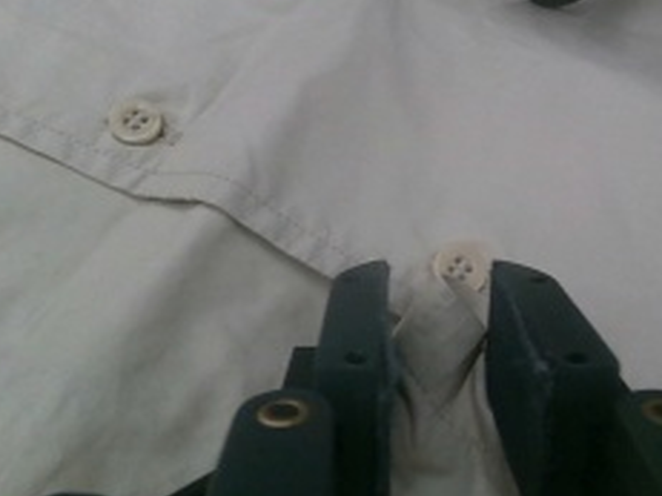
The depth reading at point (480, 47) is 14.2 cm.
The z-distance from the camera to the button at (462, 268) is 10.8 cm.
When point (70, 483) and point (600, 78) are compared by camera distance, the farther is point (600, 78).
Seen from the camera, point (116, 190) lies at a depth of 12.3 cm.
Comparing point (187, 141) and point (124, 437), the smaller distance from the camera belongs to point (124, 437).
